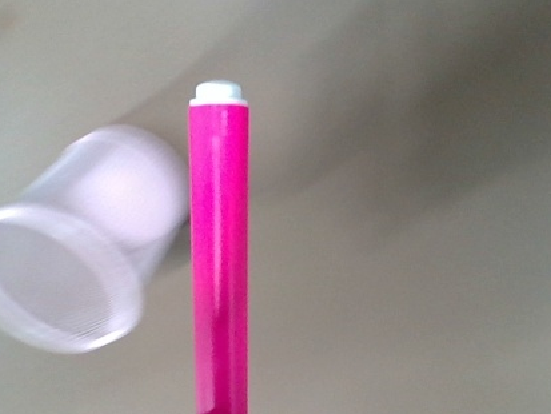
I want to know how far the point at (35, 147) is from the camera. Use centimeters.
31.7 centimeters.

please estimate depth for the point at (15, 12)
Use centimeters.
27.1 centimeters.

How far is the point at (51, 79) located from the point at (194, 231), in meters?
0.201 meters.

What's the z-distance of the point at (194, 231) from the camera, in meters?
0.134 meters.

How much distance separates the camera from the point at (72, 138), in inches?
12.2 inches.

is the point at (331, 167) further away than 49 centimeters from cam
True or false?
False.

